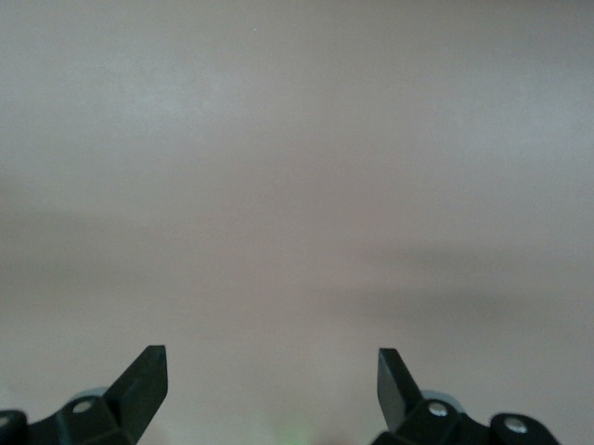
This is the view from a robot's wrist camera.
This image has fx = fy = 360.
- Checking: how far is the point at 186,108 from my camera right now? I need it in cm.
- 55 cm
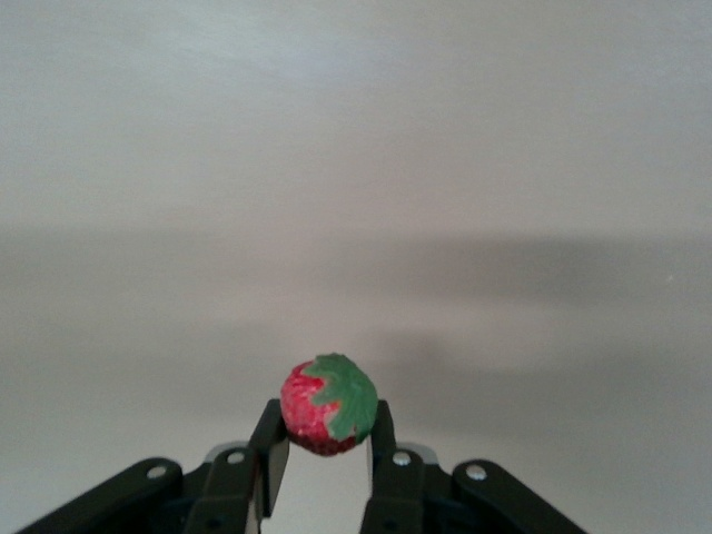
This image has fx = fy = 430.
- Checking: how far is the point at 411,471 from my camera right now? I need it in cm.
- 11 cm
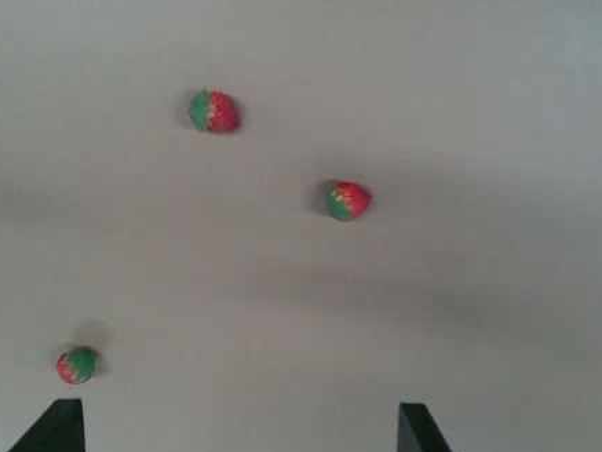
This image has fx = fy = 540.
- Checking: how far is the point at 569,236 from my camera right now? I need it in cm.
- 46 cm
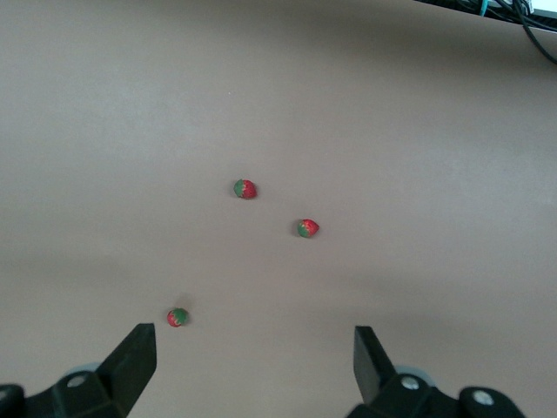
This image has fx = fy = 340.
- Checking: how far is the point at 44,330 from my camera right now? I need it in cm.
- 60 cm
